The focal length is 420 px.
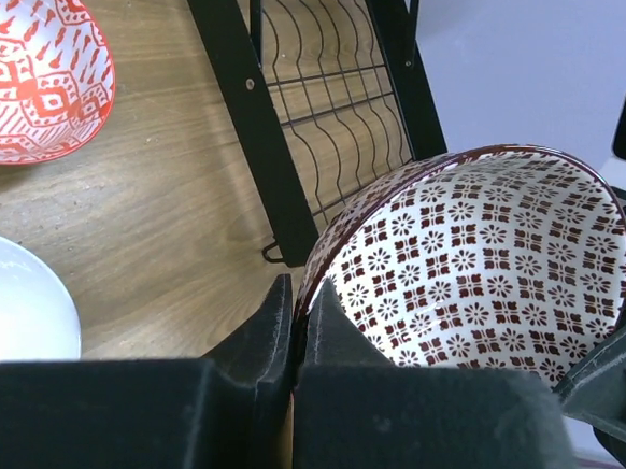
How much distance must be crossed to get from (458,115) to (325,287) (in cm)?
56.3

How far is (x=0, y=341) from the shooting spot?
21.3 cm

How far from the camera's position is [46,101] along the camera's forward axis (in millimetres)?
257

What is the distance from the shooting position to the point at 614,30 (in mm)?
470

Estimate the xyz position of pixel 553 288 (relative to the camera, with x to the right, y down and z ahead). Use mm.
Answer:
(93, 21, 160)

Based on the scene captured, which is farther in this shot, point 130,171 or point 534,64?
point 534,64

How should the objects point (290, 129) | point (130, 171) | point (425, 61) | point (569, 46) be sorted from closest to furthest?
point (130, 171)
point (290, 129)
point (569, 46)
point (425, 61)

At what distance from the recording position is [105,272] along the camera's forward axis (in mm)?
287

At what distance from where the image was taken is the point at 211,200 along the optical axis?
13.89 inches

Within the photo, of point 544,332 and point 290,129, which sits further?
point 290,129

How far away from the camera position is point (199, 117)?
35.3 cm

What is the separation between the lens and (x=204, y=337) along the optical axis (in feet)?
1.098

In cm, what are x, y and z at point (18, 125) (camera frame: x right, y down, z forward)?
(-17.1, -6.4, 24.7)

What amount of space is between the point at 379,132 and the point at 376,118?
18 mm

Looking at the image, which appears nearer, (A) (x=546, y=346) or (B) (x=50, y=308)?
(A) (x=546, y=346)

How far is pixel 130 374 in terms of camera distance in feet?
0.112

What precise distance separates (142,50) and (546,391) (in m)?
0.361

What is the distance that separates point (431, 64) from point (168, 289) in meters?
0.500

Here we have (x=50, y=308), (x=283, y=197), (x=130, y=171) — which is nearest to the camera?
(x=50, y=308)

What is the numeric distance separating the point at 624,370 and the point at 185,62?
35.4 cm

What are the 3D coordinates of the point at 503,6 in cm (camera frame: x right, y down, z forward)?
(24.5, -29.2, 52.8)

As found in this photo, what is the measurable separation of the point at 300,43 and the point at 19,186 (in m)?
0.313

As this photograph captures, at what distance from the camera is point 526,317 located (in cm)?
16.6
